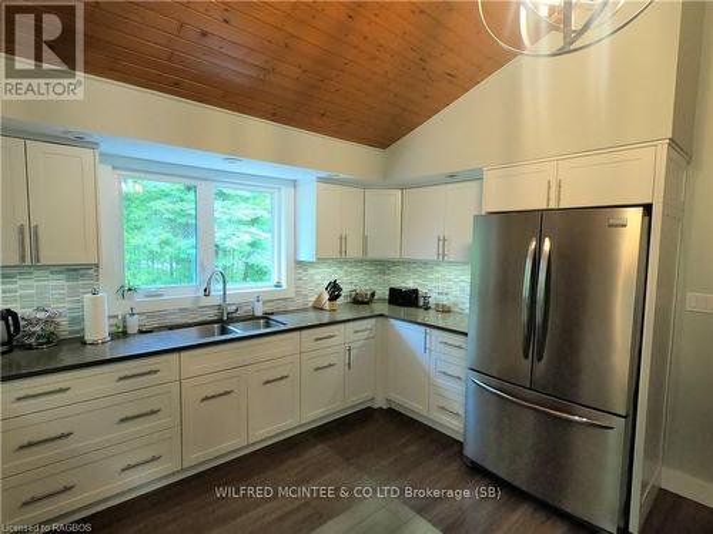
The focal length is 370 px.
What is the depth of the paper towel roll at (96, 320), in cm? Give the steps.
Endpoints: (95, 291), (97, 343)
Physical size ≈ 32.3 cm
Apparent size = sqrt((97 - 95)^2 + (343 - 291)^2) = 52 px
Depth = focal length * physical size / apparent size = 370 * 32.3 / 52 = 229.8 cm
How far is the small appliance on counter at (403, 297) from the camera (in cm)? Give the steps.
Endpoints: (388, 295), (419, 298)
Physical size ≈ 32.5 cm
Apparent size = sqrt((419 - 388)^2 + (298 - 295)^2) = 31 px
Depth = focal length * physical size / apparent size = 370 * 32.5 / 31 = 387.9 cm
